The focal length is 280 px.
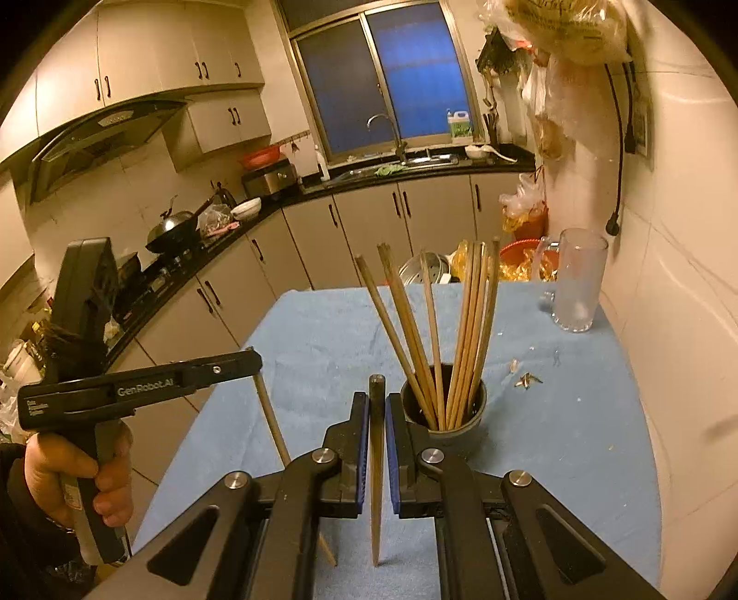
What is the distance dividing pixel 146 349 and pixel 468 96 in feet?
7.18

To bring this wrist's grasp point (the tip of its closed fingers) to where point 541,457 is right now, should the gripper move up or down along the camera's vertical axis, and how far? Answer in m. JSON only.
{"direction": "down", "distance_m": 0.113}

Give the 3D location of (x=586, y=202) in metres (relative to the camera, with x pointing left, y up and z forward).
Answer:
(-0.610, 0.353, 0.584)

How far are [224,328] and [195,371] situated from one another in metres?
1.19

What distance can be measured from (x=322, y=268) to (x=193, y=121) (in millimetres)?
1279

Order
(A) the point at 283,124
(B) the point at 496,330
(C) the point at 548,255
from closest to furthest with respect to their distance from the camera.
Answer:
(B) the point at 496,330 → (C) the point at 548,255 → (A) the point at 283,124

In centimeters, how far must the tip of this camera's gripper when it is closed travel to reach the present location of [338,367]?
32.4

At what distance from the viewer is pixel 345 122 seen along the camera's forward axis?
164.9cm

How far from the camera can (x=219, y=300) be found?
1149mm

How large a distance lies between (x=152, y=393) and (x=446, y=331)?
0.41 meters

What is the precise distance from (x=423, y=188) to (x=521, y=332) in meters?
1.11

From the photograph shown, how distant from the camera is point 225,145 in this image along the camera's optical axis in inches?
51.58

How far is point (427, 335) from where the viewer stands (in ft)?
1.50

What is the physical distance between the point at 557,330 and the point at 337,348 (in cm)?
37.1

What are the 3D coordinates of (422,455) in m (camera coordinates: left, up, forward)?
(-0.015, -0.039, 0.078)

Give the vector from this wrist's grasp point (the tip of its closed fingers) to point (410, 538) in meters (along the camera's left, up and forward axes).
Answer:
(-0.037, -0.181, 0.101)

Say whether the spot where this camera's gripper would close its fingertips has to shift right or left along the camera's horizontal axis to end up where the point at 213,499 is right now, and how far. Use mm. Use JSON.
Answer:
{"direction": "left", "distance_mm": 41}

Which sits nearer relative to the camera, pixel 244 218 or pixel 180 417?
pixel 180 417

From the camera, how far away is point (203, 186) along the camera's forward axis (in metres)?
1.48

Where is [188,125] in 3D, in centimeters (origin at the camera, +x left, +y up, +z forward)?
(104.6, 113.3, 103.6)

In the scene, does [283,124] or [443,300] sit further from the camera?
[283,124]

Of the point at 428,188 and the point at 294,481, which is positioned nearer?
the point at 294,481

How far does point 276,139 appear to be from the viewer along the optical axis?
171.6 cm

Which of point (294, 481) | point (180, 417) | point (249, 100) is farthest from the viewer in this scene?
point (249, 100)

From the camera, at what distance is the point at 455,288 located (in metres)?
0.54

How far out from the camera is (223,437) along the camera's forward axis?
0.38m

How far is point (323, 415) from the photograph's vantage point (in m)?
0.38
